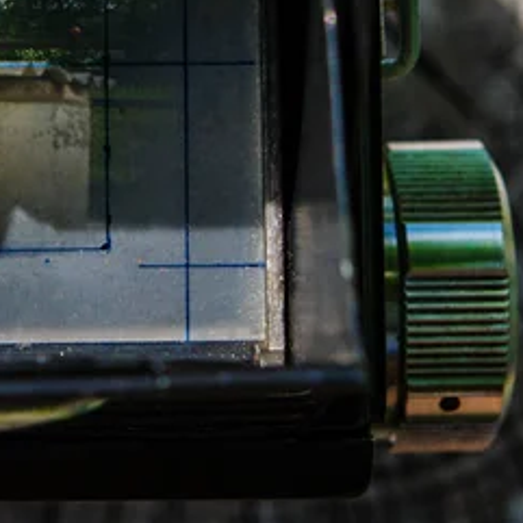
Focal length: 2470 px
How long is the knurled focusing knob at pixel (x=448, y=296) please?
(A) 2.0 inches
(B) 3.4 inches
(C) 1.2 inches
(C) 1.2 inches
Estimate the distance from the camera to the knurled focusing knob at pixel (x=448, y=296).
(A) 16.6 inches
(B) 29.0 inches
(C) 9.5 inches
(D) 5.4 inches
(C) 9.5 inches
